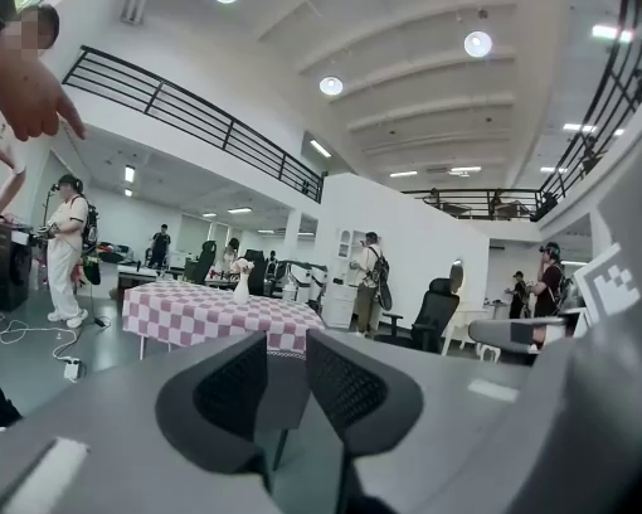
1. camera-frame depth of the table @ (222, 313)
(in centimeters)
Maybe 90.9 centimeters.
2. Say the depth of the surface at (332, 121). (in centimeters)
About 532.4 centimeters from the camera.
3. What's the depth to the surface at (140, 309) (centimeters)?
Approximately 75.2 centimeters.
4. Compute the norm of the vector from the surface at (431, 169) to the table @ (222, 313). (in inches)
Around 307.4 inches.
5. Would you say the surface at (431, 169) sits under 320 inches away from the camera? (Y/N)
Y.
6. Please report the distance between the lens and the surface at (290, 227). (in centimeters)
Its depth is about 451.7 centimeters.
